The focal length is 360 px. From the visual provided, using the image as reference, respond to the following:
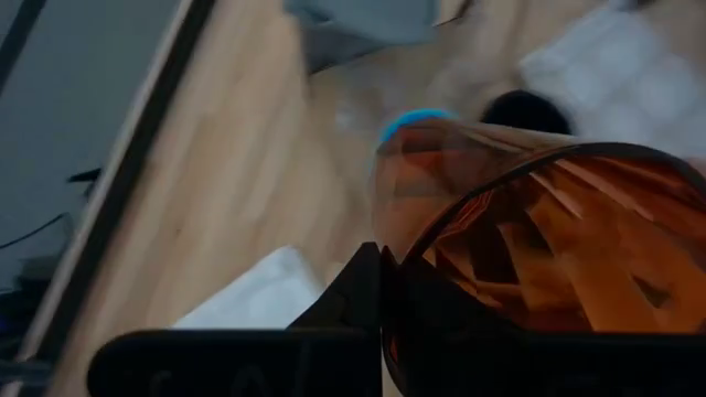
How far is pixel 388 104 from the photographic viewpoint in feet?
1.336

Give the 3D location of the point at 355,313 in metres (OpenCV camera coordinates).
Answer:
(0.000, 0.020, 0.064)

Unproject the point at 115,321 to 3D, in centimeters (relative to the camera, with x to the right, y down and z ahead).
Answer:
(-26.9, 13.4, 39.6)

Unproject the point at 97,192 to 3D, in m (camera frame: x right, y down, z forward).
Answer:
(-0.296, -0.011, 0.406)

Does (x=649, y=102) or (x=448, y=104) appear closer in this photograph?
(x=448, y=104)

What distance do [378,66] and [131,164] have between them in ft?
1.019

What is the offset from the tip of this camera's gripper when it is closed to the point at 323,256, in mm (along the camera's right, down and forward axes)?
(-48, 46, 315)

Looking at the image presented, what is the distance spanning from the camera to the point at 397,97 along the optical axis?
40.9cm

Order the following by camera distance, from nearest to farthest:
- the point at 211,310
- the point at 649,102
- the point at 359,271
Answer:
1. the point at 359,271
2. the point at 211,310
3. the point at 649,102

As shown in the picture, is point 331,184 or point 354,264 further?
point 331,184

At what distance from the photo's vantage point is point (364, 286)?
7.6cm

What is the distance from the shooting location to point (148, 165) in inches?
16.48

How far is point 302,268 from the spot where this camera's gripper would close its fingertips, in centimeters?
31.9

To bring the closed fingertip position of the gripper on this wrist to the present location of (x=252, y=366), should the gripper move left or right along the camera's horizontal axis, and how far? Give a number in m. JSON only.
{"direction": "left", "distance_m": 0.020}

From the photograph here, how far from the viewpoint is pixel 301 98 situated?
1.464ft

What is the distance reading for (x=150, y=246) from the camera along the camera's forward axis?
408 mm

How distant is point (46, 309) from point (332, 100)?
0.389 metres

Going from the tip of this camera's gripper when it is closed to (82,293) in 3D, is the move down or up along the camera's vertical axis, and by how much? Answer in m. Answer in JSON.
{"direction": "down", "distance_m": 0.084}

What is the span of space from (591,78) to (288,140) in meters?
0.404

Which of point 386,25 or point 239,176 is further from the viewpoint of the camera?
point 239,176

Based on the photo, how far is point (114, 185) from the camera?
409 millimetres

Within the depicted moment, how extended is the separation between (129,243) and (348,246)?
0.251 metres

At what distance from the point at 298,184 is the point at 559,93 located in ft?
1.165

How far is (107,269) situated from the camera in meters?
0.402

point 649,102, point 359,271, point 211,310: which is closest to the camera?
point 359,271

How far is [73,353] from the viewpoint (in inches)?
15.32

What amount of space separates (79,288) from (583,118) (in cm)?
64.0
